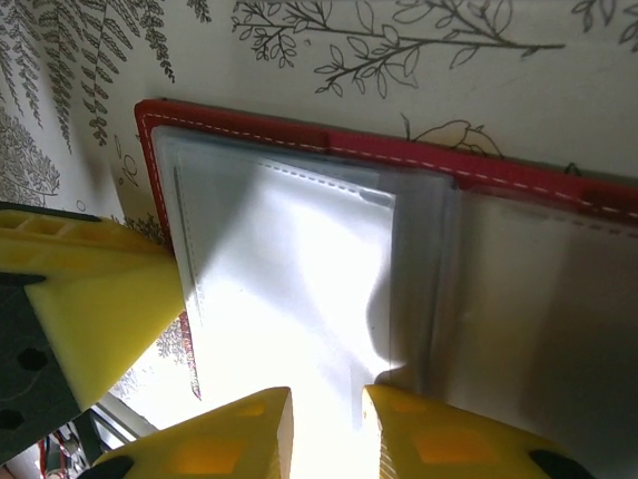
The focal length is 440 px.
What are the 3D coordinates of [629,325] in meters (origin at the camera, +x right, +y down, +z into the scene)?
(0.047, 0.013, 0.065)

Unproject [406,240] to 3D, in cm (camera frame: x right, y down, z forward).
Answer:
(1.5, 0.0, 7.3)

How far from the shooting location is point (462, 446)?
6.8cm

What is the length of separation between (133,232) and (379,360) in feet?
0.302

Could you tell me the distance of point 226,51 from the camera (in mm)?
91

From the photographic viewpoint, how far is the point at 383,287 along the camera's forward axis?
3.09 inches

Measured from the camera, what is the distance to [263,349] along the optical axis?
0.358 feet

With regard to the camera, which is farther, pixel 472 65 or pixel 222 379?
pixel 222 379

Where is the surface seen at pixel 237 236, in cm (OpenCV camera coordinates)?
(-1.8, -0.1, 9.6)

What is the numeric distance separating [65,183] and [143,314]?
77 millimetres

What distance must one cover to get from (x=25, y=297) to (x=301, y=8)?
8.4cm

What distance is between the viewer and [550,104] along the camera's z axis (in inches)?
2.35

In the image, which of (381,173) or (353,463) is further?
(353,463)

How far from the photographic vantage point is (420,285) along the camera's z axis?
0.255 ft

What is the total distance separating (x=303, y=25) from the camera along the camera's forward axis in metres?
0.078

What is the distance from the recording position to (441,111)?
69 mm

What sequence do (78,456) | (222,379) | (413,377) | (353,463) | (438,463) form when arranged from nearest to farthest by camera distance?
(438,463) → (413,377) → (353,463) → (222,379) → (78,456)

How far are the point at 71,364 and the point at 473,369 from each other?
0.091 metres

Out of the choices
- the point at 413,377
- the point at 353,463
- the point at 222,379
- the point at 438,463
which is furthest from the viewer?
the point at 222,379

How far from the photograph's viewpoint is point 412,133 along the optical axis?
7.3 centimetres

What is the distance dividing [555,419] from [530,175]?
0.152ft

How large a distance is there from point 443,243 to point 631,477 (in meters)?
0.052

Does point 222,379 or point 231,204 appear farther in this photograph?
point 222,379
